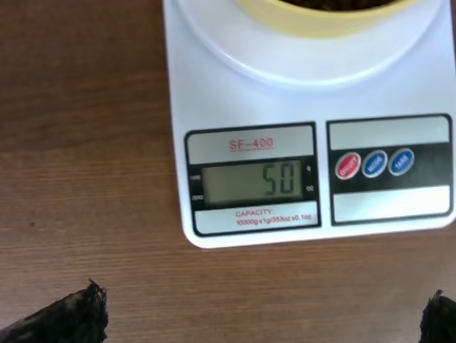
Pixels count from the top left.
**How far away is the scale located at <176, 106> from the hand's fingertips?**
12.1 centimetres

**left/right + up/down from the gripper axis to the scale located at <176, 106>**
left by 4.7 centimetres / up by 3.4 centimetres

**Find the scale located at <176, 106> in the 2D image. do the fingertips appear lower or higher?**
lower

